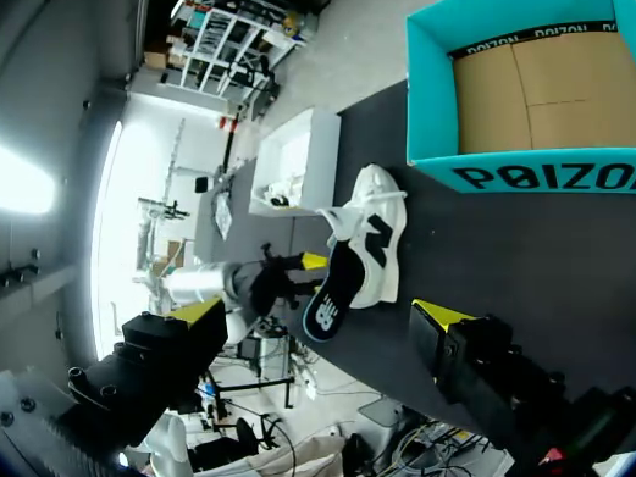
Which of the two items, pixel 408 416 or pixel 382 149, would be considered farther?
pixel 408 416

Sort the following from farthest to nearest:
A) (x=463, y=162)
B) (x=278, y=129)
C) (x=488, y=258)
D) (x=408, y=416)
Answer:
(x=408, y=416) > (x=278, y=129) > (x=488, y=258) > (x=463, y=162)

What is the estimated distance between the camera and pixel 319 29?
2.542 metres

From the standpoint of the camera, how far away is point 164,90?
3829 mm

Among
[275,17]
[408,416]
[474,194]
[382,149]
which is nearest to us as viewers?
[474,194]

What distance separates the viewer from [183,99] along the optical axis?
4.079 meters

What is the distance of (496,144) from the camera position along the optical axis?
12.71 inches

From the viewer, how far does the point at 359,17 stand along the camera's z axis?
1.877 metres

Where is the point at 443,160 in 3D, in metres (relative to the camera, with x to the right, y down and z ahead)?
(0.143, -0.086, 0.260)

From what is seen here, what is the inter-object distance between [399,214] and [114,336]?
245.4cm

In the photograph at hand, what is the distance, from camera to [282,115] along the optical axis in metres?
3.049

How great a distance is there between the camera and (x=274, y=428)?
2.307 m

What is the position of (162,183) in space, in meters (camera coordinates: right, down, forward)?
(-2.896, -0.959, 4.126)

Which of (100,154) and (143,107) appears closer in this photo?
(100,154)

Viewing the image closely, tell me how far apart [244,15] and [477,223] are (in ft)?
11.607

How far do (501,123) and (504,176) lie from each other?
138mm

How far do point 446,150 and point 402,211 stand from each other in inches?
5.83

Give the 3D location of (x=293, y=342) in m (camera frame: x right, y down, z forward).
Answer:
(-0.214, 0.917, 2.148)

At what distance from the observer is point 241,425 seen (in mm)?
2125

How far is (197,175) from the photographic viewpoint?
3.724 m

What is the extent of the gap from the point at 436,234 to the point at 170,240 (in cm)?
457.0

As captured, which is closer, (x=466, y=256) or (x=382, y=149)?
(x=466, y=256)

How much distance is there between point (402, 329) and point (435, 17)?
575 mm
